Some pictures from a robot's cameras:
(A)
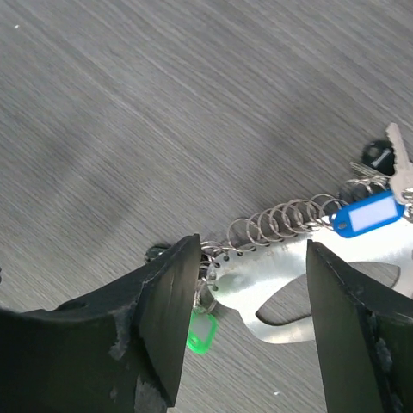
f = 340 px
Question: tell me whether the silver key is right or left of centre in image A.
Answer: right

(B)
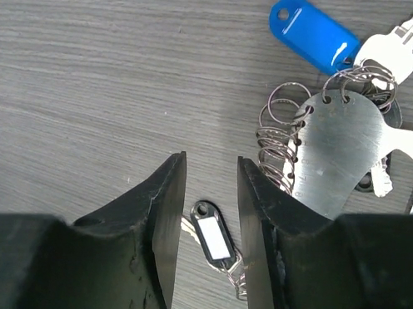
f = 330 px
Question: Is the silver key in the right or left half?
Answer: right

